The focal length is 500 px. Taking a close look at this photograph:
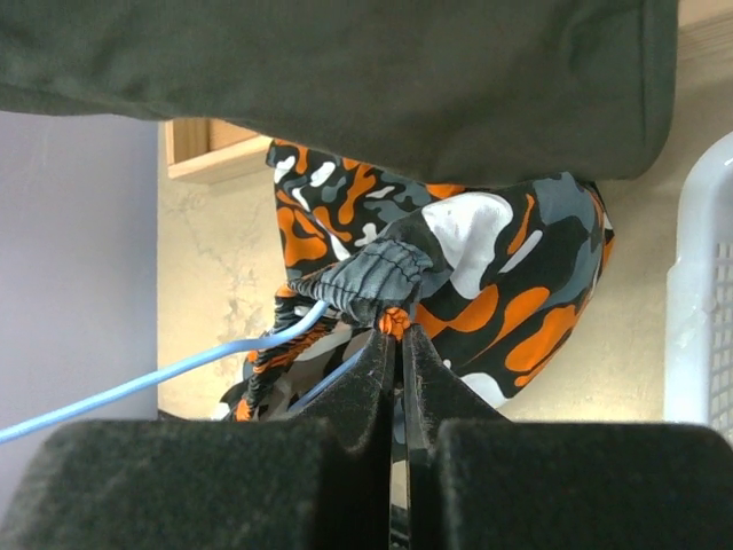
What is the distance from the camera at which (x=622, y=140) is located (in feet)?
0.909

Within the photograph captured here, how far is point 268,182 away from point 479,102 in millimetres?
358

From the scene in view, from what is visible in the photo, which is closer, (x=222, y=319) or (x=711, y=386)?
(x=711, y=386)

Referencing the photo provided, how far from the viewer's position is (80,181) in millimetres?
699

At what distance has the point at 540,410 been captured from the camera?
1.199 ft

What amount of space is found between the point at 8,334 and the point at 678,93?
2.467ft

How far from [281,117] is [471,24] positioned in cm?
12.1

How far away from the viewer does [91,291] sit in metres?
0.714

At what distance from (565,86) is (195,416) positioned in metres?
0.604

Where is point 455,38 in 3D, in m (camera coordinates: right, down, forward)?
(0.043, -0.113, 0.237)

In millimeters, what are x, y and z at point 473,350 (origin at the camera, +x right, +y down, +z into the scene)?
(47, 33, 213)

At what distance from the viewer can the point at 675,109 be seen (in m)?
0.303

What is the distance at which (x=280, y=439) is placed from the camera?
0.112ft

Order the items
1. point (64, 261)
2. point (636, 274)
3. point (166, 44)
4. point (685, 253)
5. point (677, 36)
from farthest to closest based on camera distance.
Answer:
point (64, 261) > point (636, 274) > point (677, 36) > point (685, 253) > point (166, 44)

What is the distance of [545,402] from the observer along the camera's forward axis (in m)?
0.362

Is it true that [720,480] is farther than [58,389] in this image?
No

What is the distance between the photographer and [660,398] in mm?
311

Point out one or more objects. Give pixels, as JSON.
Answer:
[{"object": "hanger wire", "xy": [118, 395]}, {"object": "gathered waistband", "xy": [396, 332]}]
